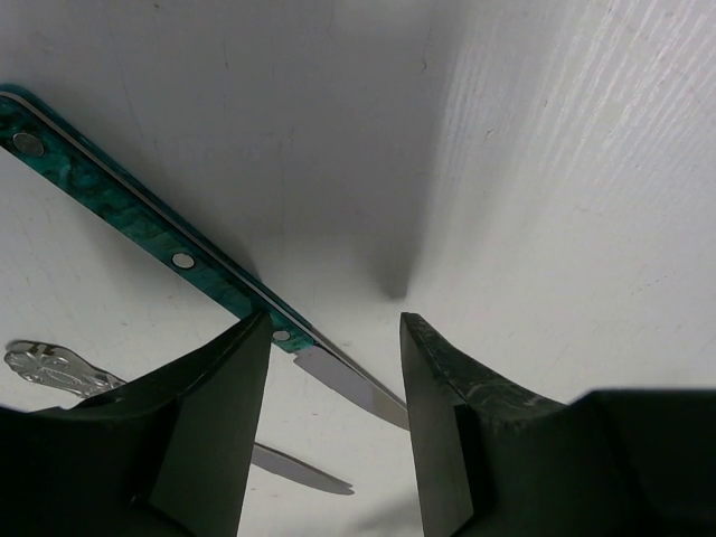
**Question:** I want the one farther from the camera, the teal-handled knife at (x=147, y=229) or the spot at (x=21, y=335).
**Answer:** The spot at (x=21, y=335)

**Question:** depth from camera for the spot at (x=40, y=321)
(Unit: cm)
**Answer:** Approx. 15.9 cm

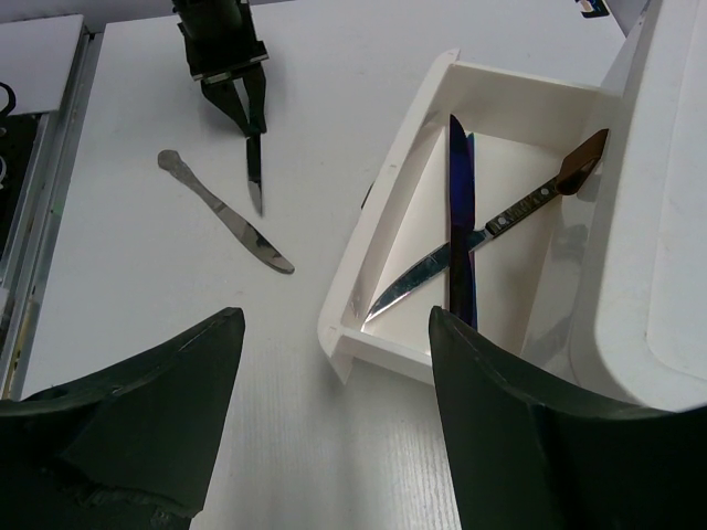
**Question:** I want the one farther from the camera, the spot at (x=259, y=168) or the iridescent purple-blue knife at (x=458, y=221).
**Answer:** The spot at (x=259, y=168)

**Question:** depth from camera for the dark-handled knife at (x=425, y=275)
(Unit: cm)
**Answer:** Approx. 32.3 cm

